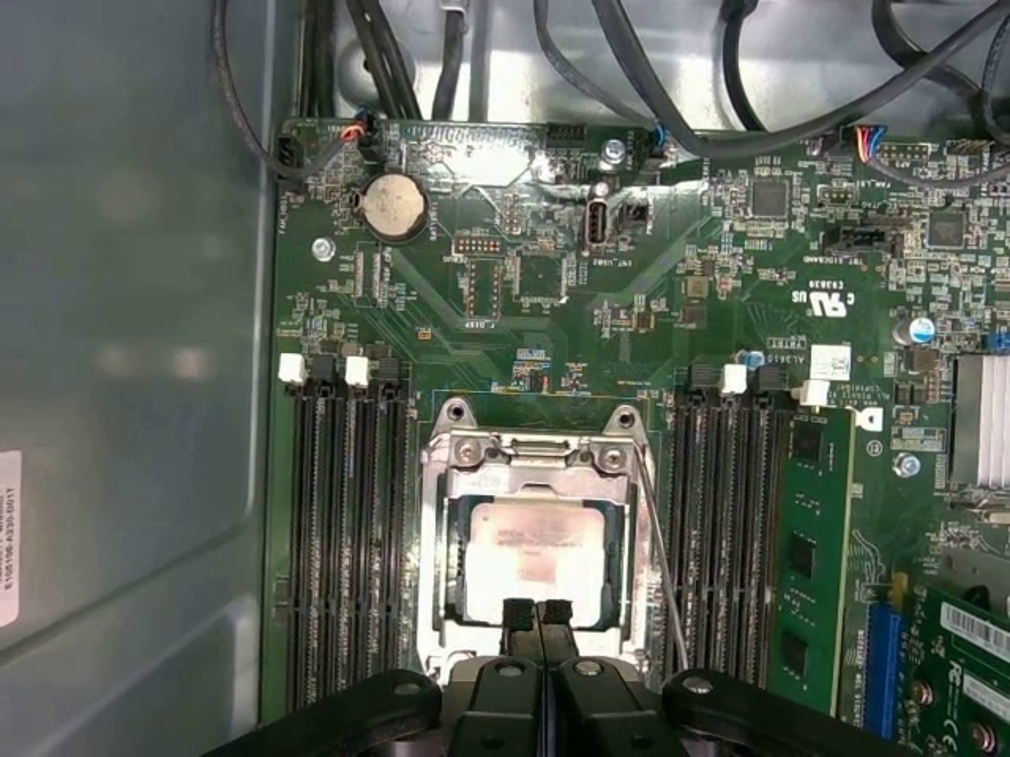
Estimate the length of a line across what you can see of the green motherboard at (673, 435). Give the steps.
Physical span ≈ 22.9 cm
Edge pixels: (269, 417), (988, 450)
Apparent span = √((988 - 269)² + (450 - 417)²) = 720 px
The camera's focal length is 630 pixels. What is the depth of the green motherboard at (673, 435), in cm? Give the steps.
Depth = focal length · physical span / apparent span = 630 · 22.9 / 720 = 20.0 cm
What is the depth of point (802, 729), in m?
0.094
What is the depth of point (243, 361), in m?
0.195
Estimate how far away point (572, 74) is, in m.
0.218
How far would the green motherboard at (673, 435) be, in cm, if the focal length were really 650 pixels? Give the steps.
Depth = focal length · physical span / apparent span = 650 · 22.9 / 720 = 20.7 cm
